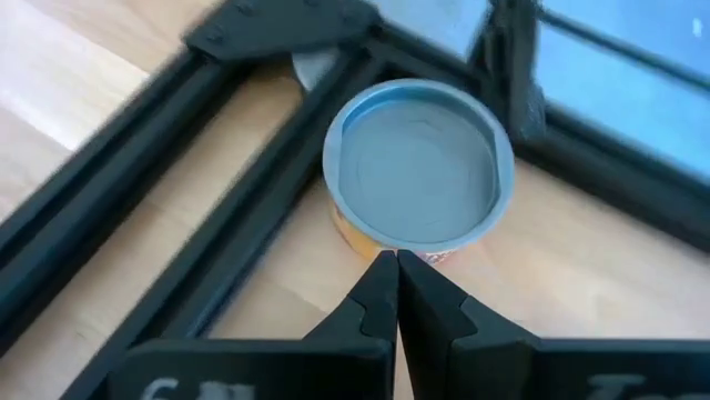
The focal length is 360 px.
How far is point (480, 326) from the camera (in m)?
0.061
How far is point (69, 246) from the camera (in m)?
0.123
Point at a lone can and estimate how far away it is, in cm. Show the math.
Pixel: (416, 167)
Endpoints: (323, 166), (514, 166)
Size in the image = 514 - 323 = 191 px
Actual size ≈ 6.4 cm
Depth = focal length * actual size / size in the image = 360 * 6.4 / 191 = 12.1 cm
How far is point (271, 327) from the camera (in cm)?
13.0
